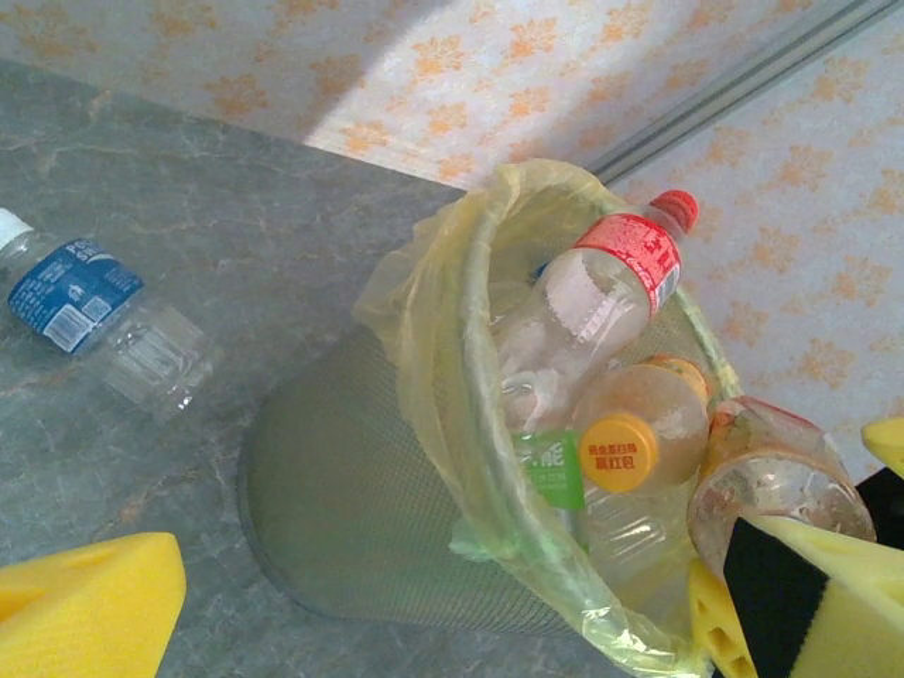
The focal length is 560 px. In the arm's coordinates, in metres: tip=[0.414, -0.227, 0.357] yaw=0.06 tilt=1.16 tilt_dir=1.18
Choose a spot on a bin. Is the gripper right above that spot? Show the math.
Bin: at (353, 509)
Spot straight below the gripper: (34, 624)
Gap right in the image: about 0.110 m
Gap up in the image: about 0.057 m
Image right, in the arm's axes = (cos(yaw), sin(yaw)) = (cos(0.06), sin(0.06)) = (0.998, 0.060)
Image up, in the arm's axes = (-sin(yaw), cos(yaw)) = (-0.060, 0.998)
Move = gap right * image right + gap up * image up = 0.110 * (0.998, 0.060) + 0.057 * (-0.060, 0.998) = (0.106, 0.063) m
New position = tip + move = (0.414, -0.227) + (0.106, 0.063) = (0.520, -0.164) m
Distance to move = sqrt(0.106^2 + 0.063^2) = 0.123 m
Lined up (within 0.02 m)? 0.123 >= 0.02, so no
